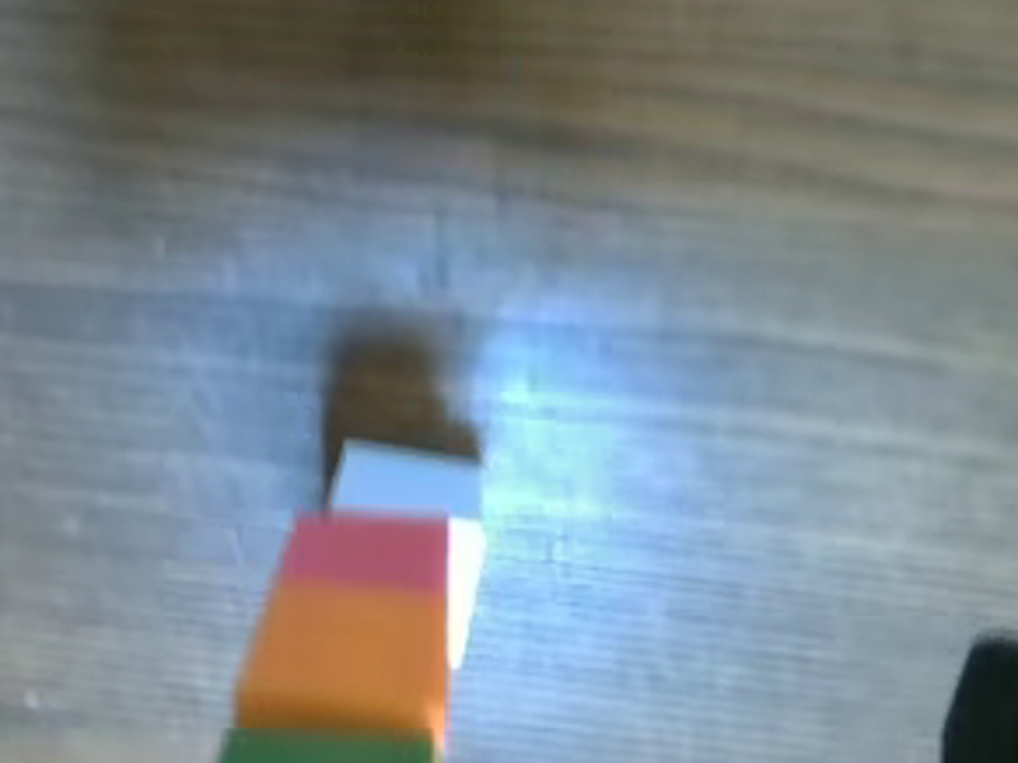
Operator: How wide does the hand have to open to take the orange cube at x=344, y=670? Roughly is fine.
Robot: 1 in
Operator: What's the depth to the orange cube at x=344, y=670?
Options: 6 in | 4 in
Robot: 6 in
